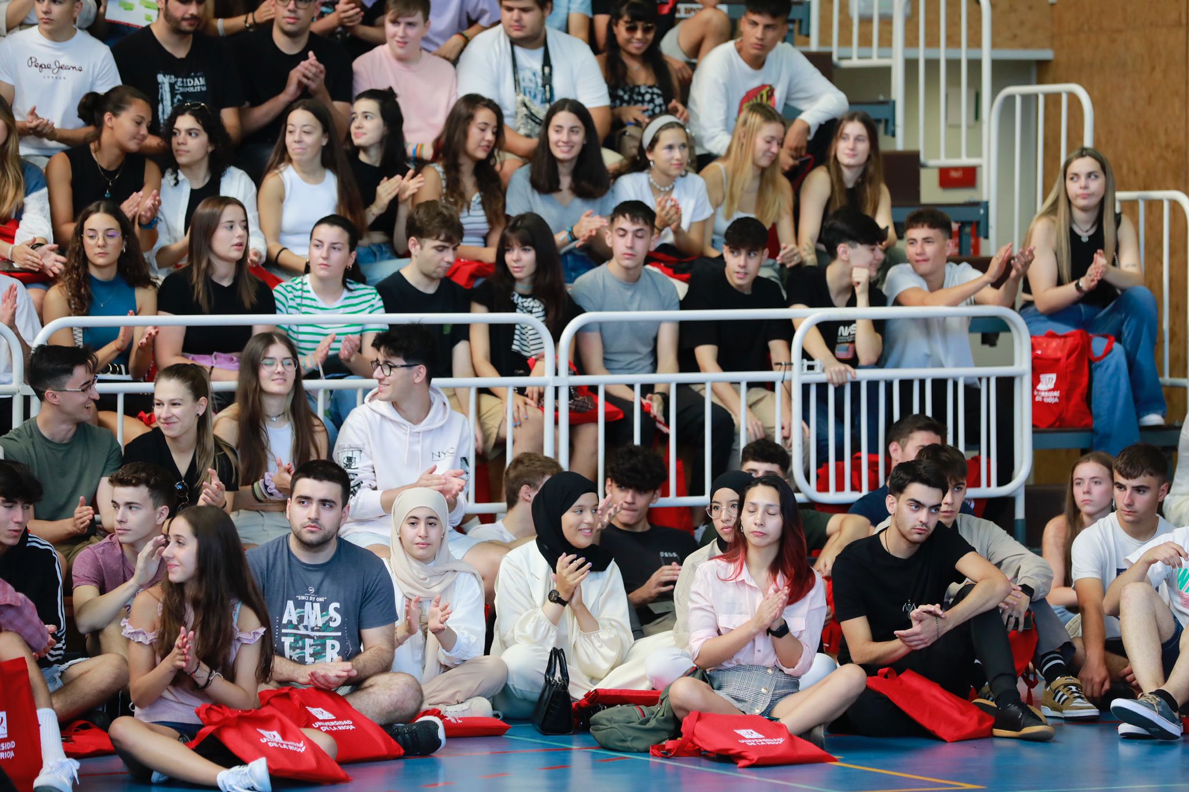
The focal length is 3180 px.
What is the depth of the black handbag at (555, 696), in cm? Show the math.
Edges: (552, 648), (552, 734)
True span ≈ 31.0 cm
Apparent span = 734 - 648 = 86 px
Depth = focal length · true span / apparent span = 3180 · 31.0 / 86 = 1146.3 cm
